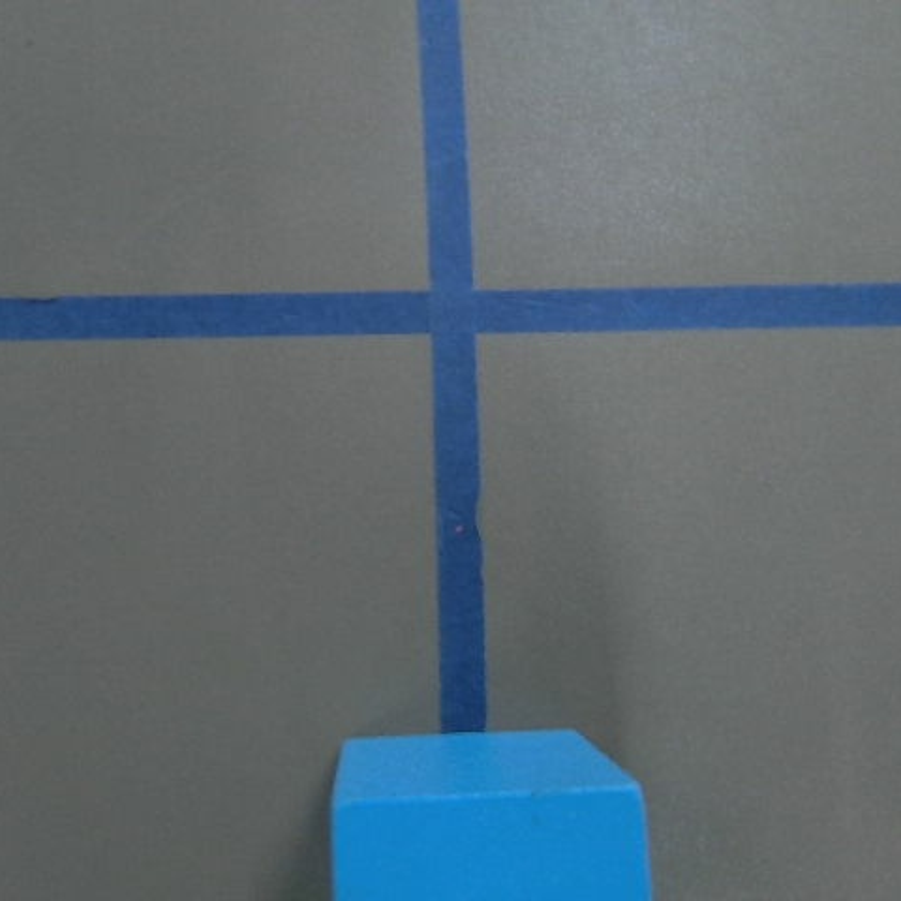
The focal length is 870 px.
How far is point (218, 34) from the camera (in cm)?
20.3
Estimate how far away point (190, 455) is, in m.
0.191
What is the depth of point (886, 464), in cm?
19.1
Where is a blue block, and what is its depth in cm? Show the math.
Pixel: (487, 815)
Opposite edges: (333, 815), (644, 815)
Size in the image = 644 - 333 = 311 px
Actual size ~ 4.7 cm
Distance from the camera = focal length * actual size / size in the image = 870 * 4.7 / 311 = 13.1 cm
